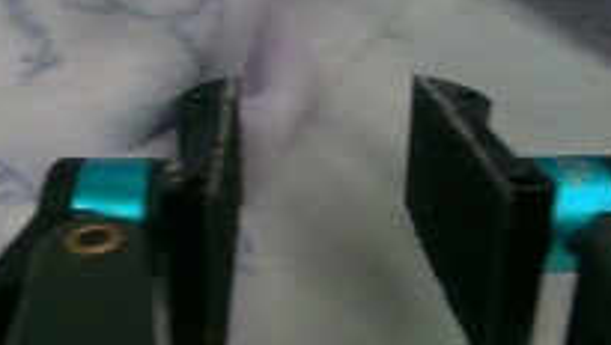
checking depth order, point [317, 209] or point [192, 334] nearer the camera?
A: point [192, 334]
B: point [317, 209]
A
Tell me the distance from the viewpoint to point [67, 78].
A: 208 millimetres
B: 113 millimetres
B
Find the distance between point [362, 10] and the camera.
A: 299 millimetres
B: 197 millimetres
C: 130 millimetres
C
